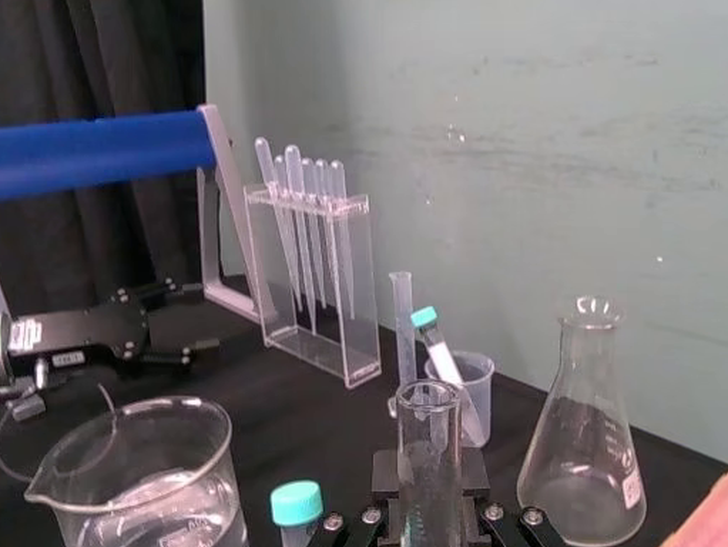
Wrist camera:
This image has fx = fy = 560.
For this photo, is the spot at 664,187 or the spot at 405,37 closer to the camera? The spot at 664,187
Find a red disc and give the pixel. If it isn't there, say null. null
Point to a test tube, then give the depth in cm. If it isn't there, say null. 426,467, 14.7 cm
